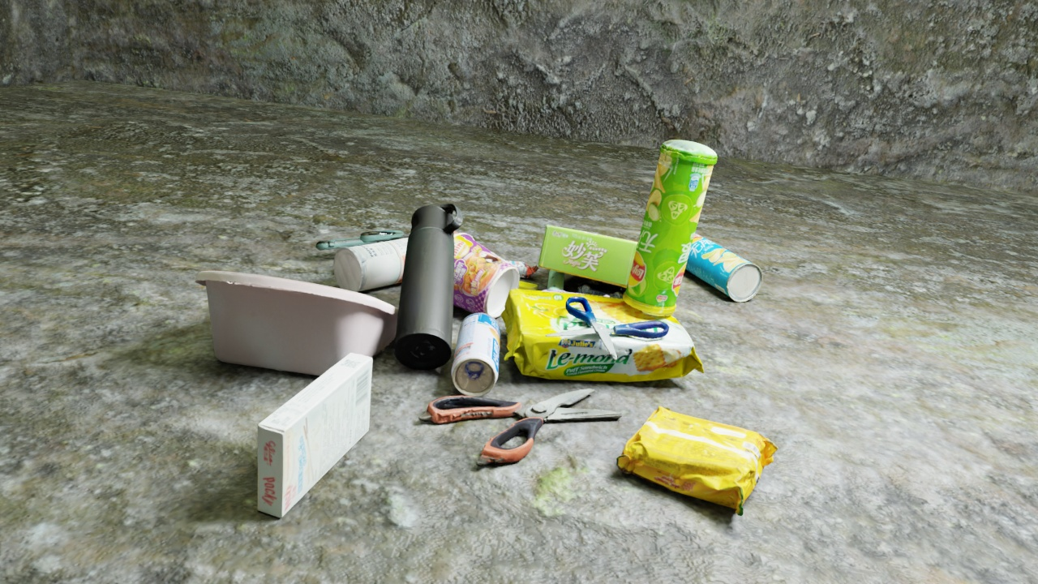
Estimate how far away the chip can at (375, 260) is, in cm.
116.6
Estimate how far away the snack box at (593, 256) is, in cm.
120.2
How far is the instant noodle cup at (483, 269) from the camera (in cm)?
107.3
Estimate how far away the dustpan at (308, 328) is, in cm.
89.7
